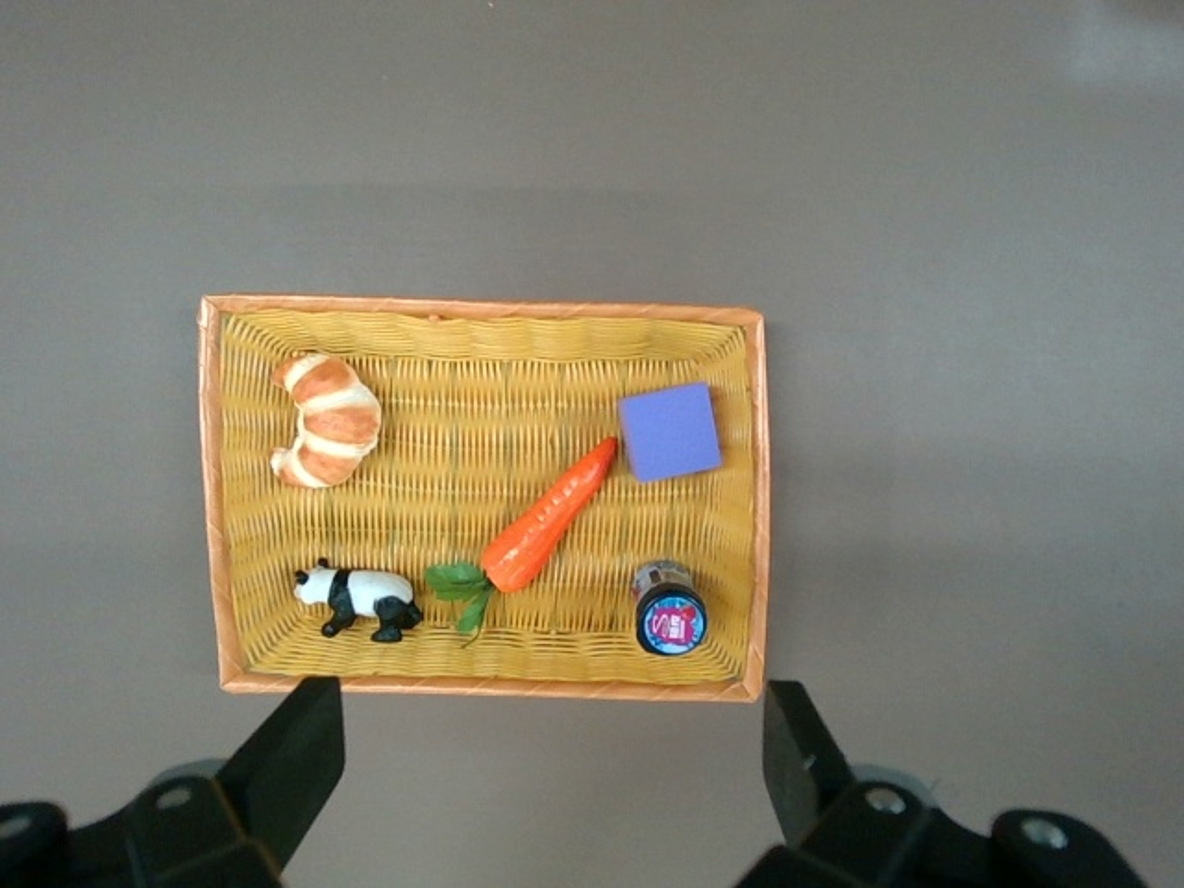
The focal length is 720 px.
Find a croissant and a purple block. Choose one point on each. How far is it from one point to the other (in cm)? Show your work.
Croissant: pixel (324, 420), depth ≈ 50.8 cm
Purple block: pixel (670, 431), depth ≈ 50.0 cm
Gap in the image plane ≈ 24.4 cm
Depth gap = 50.8 − 50.0 = 0.8 cm
Straight-line distance = √(gap in the image plane² + depth gap²) = √(24.4² + 0.8²) = 24.4 cm
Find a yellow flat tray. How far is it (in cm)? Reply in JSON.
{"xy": [481, 370], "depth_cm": 55.7}
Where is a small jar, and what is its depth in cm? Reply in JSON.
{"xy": [670, 611], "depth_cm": 48.7}
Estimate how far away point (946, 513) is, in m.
0.578
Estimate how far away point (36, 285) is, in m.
0.550
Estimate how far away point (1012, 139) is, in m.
0.556
